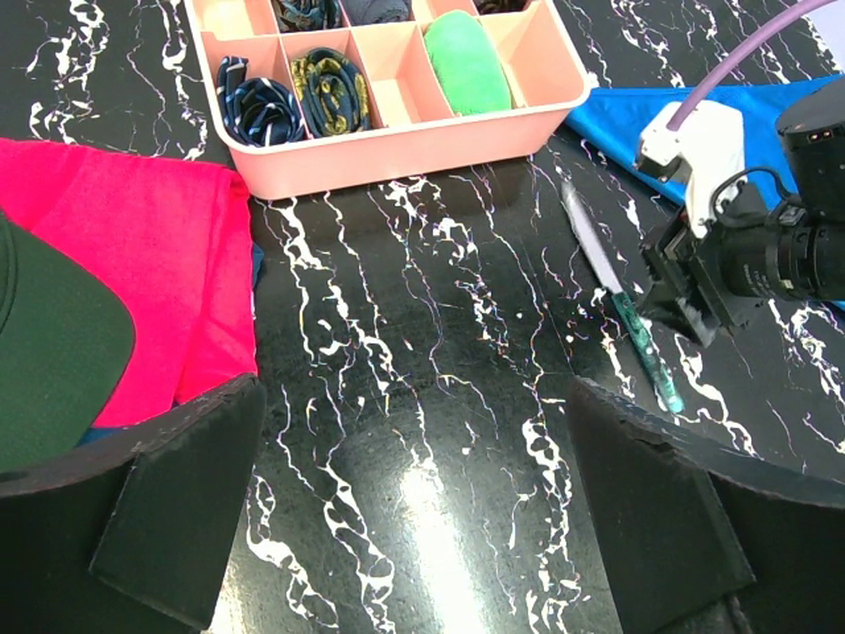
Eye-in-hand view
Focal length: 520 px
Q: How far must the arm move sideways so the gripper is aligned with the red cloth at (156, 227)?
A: Around 20 cm to the left.
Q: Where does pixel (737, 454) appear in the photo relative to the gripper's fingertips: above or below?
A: Pixel (737, 454) appears below the gripper's fingertips in the photo.
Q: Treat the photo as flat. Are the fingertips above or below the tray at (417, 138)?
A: In the photo, the fingertips are below the tray at (417, 138).
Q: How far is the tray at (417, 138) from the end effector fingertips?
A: Around 30 cm, I'd say.
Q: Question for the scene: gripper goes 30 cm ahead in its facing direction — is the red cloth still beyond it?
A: No.
